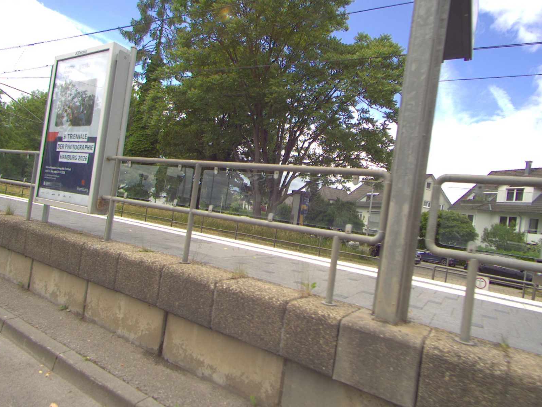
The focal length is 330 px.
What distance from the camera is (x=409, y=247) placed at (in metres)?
2.00

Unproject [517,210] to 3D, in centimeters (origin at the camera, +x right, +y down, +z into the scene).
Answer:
(2503, 72, 3328)

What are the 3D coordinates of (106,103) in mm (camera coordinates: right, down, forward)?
(-1812, -1053, 3760)

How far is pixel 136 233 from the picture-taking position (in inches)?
196

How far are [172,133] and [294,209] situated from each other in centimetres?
1122

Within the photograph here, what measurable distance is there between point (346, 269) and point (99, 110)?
3.39 m

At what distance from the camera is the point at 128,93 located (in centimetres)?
386

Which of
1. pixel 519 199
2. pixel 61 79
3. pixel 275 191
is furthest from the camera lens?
pixel 519 199

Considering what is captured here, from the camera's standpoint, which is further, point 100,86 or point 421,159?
point 100,86

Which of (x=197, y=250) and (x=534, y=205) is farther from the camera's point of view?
(x=534, y=205)

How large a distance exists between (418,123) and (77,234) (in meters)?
3.90

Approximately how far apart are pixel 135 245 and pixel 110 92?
1.66 metres

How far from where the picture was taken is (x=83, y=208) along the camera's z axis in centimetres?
388

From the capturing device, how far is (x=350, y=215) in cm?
1903

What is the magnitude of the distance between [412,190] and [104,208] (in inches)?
127

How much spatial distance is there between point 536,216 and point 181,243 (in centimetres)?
3921

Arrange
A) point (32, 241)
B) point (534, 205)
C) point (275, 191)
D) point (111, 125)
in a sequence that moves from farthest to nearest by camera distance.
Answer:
point (534, 205)
point (275, 191)
point (32, 241)
point (111, 125)

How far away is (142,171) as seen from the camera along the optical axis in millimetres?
27079

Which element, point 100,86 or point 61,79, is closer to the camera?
point 100,86

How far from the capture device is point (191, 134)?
78.7ft

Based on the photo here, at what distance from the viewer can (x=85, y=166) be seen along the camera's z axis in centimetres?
387

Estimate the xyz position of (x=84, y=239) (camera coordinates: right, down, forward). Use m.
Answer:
(-2.06, 0.38, 3.75)

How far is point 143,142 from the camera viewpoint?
87.5ft
